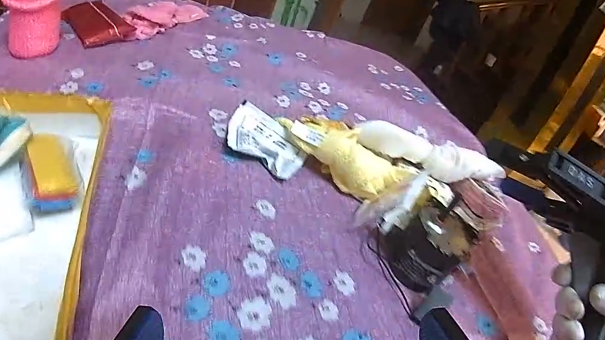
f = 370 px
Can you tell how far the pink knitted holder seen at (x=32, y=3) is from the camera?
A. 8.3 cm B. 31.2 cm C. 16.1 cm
B. 31.2 cm
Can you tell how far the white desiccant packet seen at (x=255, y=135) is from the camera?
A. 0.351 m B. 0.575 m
A. 0.351 m
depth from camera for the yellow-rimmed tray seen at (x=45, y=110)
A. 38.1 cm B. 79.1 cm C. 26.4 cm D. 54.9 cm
C. 26.4 cm
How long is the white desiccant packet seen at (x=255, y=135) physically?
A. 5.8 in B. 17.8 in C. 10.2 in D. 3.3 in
D. 3.3 in
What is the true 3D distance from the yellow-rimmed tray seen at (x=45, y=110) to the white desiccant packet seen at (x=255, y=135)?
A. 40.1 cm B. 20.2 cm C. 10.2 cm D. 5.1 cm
B. 20.2 cm
